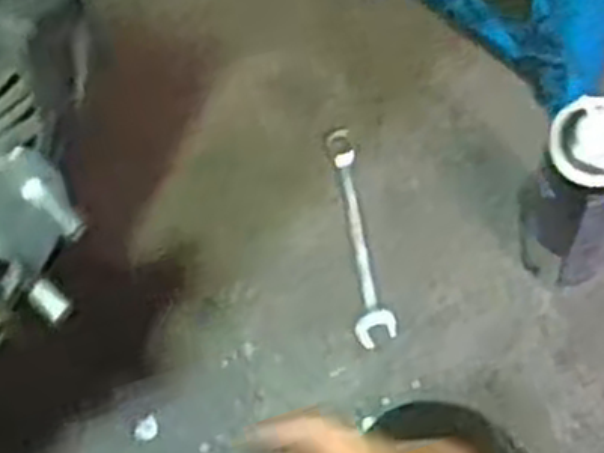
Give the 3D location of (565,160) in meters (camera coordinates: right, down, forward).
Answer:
(0.168, -0.042, 0.710)

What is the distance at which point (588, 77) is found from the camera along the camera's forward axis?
36.64 inches

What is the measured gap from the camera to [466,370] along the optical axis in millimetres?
908

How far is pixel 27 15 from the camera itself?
542 mm

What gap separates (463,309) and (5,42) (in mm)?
497

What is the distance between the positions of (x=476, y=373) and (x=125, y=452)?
28.2 cm

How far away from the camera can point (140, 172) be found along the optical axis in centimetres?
98.5

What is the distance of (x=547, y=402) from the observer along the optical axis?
89.8 cm

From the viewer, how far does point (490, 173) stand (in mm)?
963

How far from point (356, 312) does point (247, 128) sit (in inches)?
7.26

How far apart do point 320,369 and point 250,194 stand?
160mm

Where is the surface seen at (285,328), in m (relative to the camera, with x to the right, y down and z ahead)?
(-0.012, 0.084, 0.949)

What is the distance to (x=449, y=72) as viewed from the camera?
3.257 ft

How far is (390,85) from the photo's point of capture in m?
0.990

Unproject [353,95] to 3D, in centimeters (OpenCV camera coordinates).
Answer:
(4.5, -11.3, 98.1)

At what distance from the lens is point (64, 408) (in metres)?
0.953
